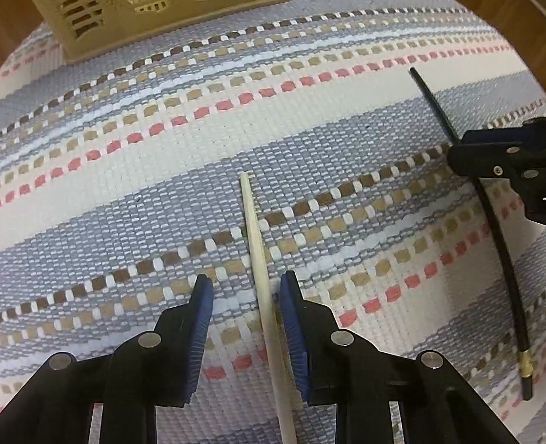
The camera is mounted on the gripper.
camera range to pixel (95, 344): 0.117 metres.
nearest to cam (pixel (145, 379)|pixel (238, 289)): Pixel (145, 379).
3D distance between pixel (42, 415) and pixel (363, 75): 0.219 metres.
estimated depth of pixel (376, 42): 0.182 metres.
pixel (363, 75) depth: 0.171 metres.
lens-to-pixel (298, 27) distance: 0.179 metres.
